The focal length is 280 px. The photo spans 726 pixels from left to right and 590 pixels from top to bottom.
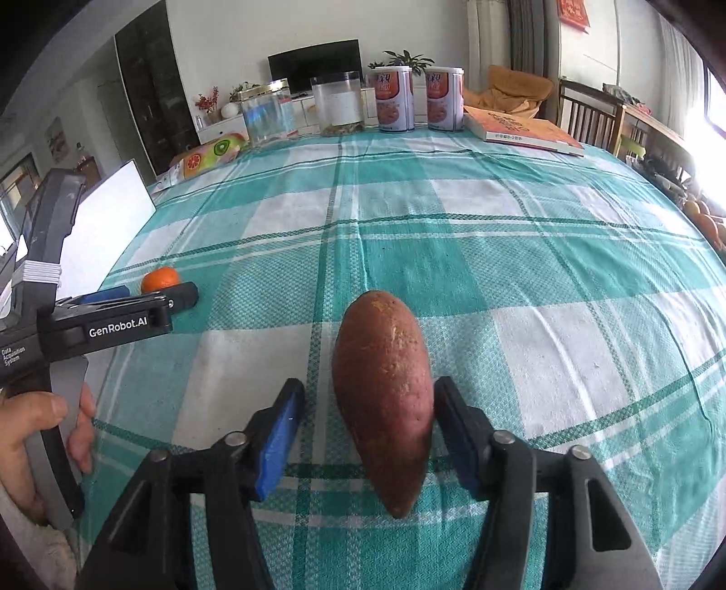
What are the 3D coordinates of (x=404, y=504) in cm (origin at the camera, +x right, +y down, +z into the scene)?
(1.3, 6.6, 8.0)

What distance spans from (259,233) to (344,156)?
180 mm

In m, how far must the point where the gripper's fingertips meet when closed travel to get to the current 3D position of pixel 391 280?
0.071

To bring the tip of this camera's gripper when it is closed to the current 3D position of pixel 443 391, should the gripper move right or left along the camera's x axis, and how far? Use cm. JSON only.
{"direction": "right", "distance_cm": 2.8}

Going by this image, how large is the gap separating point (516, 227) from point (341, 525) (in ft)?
0.759

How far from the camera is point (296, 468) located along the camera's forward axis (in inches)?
4.09

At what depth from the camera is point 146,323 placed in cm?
12.0

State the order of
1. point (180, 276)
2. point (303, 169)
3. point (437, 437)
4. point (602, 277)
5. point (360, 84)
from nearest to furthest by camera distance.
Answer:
point (437, 437) → point (602, 277) → point (180, 276) → point (303, 169) → point (360, 84)

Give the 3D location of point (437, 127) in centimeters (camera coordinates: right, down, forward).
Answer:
(11.9, -31.6, 39.0)

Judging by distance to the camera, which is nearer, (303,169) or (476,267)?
(476,267)

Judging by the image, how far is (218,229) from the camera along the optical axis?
0.798 feet

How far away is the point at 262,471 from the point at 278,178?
0.328m

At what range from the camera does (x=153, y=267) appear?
0.221 m

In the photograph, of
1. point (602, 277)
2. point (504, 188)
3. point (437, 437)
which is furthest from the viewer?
point (504, 188)

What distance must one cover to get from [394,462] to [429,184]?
249 mm

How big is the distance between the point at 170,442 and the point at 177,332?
80 mm

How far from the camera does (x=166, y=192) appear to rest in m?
0.379

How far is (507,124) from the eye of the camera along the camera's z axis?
354mm

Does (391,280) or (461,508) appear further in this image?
(391,280)

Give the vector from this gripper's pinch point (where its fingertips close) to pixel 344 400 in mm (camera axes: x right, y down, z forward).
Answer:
(-9, -4, -31)

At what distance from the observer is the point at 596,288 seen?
0.490 feet

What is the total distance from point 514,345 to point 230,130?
307.8 centimetres

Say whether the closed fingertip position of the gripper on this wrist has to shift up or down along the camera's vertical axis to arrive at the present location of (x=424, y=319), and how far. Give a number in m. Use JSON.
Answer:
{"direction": "up", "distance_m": 0.033}

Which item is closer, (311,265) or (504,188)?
(311,265)

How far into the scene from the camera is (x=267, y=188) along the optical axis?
290 mm

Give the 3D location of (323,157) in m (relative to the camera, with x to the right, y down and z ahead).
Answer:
(-0.060, -0.212, 0.335)

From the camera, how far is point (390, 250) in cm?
19.0
